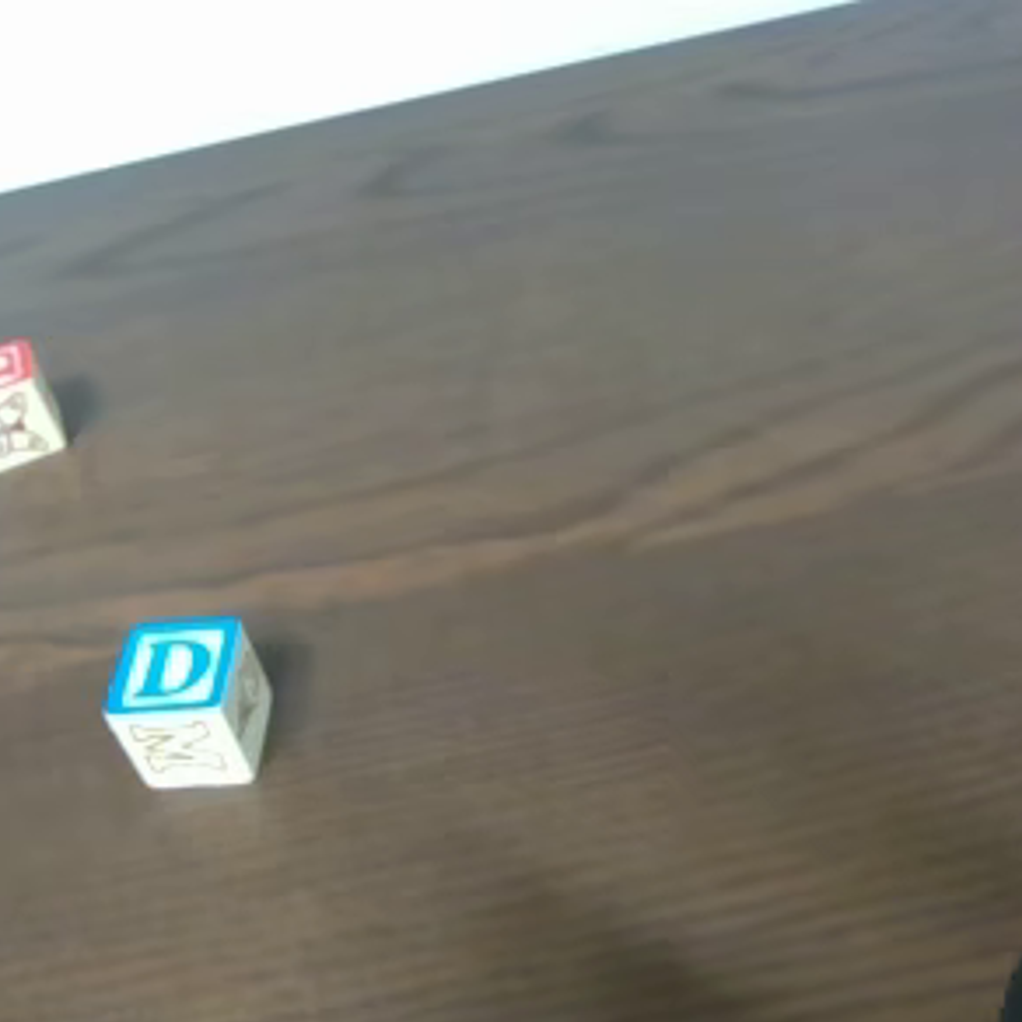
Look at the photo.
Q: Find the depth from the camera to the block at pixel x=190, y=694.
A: 26.9 cm
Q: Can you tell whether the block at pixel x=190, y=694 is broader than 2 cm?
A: Yep
